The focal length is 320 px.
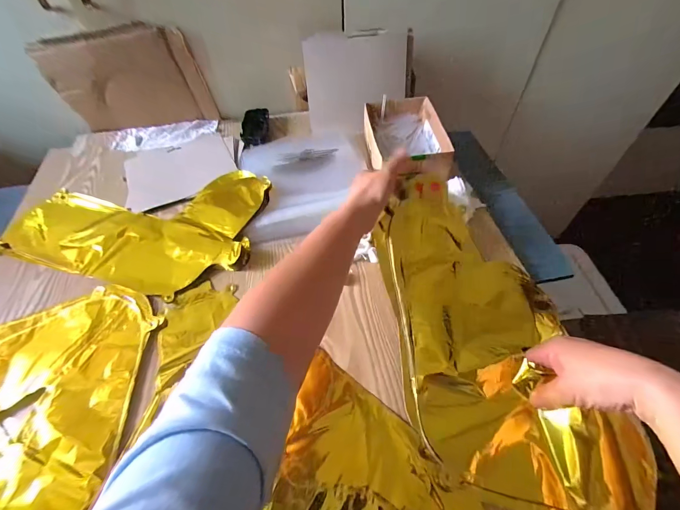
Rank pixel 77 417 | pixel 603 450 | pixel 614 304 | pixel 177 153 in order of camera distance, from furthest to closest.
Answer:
pixel 614 304 → pixel 177 153 → pixel 77 417 → pixel 603 450

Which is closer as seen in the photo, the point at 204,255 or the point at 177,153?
the point at 204,255

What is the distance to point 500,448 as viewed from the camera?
323mm

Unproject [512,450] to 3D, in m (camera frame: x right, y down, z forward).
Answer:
(0.173, 0.196, 0.322)

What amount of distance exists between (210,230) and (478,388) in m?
0.436

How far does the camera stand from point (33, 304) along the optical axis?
0.485 meters

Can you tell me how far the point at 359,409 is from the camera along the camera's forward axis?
1.175ft

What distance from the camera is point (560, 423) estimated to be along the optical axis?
1.062 feet

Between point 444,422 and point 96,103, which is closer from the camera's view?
point 444,422

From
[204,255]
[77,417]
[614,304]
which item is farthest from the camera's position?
[614,304]

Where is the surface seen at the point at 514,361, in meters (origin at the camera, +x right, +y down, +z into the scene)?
(0.195, 0.119, 0.359)

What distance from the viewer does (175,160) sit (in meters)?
0.664

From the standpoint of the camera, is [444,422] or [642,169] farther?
[642,169]

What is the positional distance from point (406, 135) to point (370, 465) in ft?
1.758

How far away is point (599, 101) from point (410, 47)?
0.604 m

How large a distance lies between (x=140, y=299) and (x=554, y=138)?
1.145 meters

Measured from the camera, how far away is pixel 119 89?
67.3 centimetres

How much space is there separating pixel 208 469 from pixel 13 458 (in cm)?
35.5

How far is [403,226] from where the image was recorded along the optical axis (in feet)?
1.567

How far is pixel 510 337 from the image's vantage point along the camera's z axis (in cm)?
37.9

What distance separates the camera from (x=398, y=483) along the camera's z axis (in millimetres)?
317

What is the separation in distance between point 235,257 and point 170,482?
336mm

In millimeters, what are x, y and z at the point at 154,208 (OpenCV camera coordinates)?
(-335, -83, 578)
